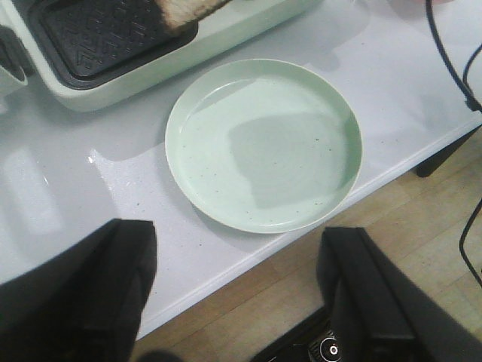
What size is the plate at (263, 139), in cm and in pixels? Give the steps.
Physical size ≈ 18.3 cm
Edge pixels: (166, 146), (361, 146)
Size in pixels = 361 − 166 = 195 px
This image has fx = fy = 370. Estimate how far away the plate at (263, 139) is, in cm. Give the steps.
Distance from the camera = focal length × physical size / size in pixels = 370 × 18.3 / 195 = 34.7 cm
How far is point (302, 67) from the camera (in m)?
0.381
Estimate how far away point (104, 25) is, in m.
0.351
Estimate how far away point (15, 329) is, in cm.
6.2
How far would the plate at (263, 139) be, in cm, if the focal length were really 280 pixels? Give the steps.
Distance from the camera = focal length × physical size / size in pixels = 280 × 18.3 / 195 = 26.3 cm
